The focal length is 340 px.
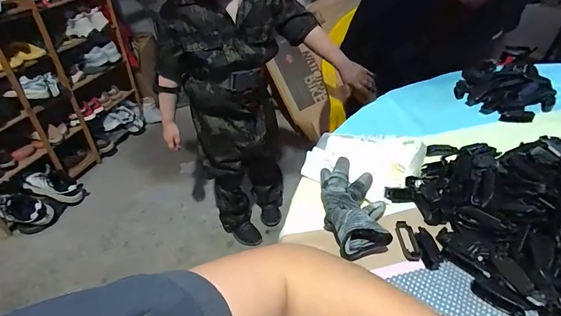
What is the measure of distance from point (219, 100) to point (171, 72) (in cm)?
16.9

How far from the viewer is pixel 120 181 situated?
1.978 m

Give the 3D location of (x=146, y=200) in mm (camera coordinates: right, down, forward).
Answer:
(-711, 227, 1805)

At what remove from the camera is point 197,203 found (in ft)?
5.655

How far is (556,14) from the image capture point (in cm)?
173.7

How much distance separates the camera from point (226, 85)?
3.452 feet

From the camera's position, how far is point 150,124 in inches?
97.66

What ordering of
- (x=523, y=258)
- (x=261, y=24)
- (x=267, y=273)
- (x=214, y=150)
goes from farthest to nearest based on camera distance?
(x=214, y=150), (x=261, y=24), (x=523, y=258), (x=267, y=273)

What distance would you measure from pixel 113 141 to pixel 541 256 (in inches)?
91.84

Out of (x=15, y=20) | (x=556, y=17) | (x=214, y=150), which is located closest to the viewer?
(x=214, y=150)

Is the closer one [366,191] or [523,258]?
[523,258]

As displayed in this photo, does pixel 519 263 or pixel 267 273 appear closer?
pixel 267 273

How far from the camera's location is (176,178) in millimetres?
1976

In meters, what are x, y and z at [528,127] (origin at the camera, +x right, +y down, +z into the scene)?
(0.435, -0.053, 0.594)

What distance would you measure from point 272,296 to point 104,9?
7.522ft

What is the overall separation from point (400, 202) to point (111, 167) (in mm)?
2024

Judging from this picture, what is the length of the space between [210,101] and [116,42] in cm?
150.9

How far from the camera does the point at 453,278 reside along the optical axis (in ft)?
1.200

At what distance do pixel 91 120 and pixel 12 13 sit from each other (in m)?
0.726

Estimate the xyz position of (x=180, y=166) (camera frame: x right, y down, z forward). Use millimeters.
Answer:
(-605, 54, 2054)

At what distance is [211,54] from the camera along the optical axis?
1003 mm

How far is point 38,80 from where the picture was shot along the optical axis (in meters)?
1.613

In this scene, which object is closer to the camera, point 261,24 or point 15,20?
point 261,24
